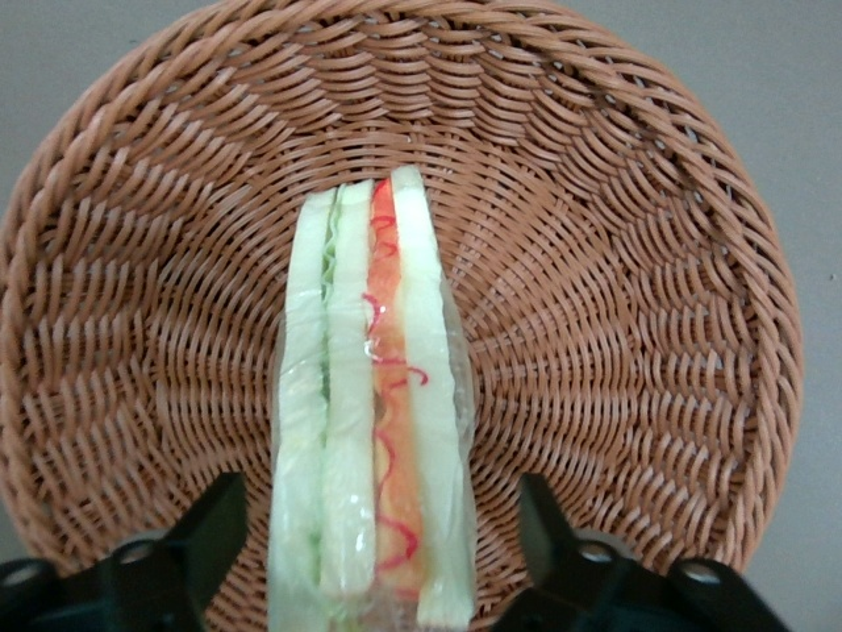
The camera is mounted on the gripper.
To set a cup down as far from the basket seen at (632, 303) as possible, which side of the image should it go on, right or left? Left
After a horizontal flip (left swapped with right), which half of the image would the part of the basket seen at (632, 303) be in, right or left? Left
